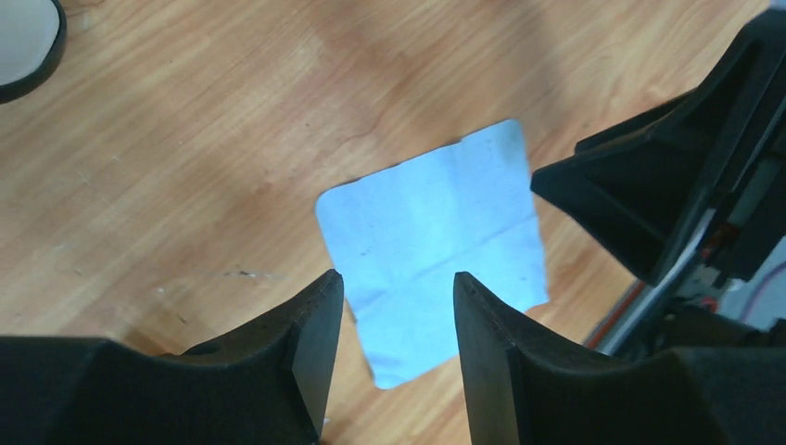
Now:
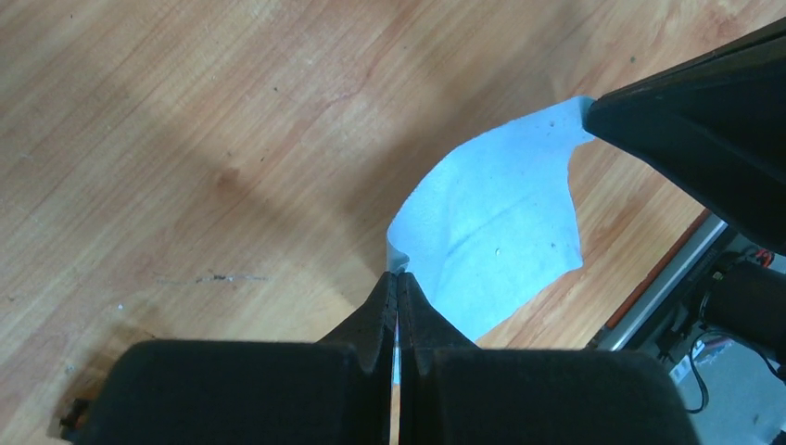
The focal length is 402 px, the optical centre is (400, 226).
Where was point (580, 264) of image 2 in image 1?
[546, 299]
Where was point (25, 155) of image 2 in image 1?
[116, 157]
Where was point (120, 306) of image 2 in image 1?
[161, 289]
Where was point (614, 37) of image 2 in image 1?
[569, 107]
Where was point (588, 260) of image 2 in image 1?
[554, 293]
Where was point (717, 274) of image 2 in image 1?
[670, 316]
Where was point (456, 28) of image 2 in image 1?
[446, 91]
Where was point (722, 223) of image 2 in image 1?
[672, 270]
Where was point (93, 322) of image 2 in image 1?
[137, 300]
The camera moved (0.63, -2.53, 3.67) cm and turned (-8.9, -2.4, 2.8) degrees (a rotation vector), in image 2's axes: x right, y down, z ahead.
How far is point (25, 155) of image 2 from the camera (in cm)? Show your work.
Match in image 1: (116, 157)
Lens distortion: small
With the camera's turn undone = (116, 157) rotated by (8.9, 2.4, -2.8) degrees = (126, 107)
Parallax in x = 126 - 25 = 101 px
Pixels from centre = 126 - 400 = -274 px
Depth = (focal length * move right - pixels from centre * move ahead) / parallax = (402 * 0.63 - (-274) * 3.67) / 101 = (253.26 - (-1005.58)) / 101 = 1258.84 / 101 = 12.5 cm
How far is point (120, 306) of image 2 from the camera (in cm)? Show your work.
Match in image 1: (161, 289)
Lens distortion: small
With the camera's turn undone = (161, 289) rotated by (8.9, 2.4, -2.8) degrees = (188, 236)
Parallax in y = 236 - 306 = -70 px
Pixels from centre = 236 - 226 = 10 px
Depth = (focal length * move down - pixels from centre * move ahead) / parallax = (402 * (-2.53) - 10 * 3.67) / (-70) = (-1017.06 - 36.7) / (-70) = -1053.76 / (-70) = 15.1 cm
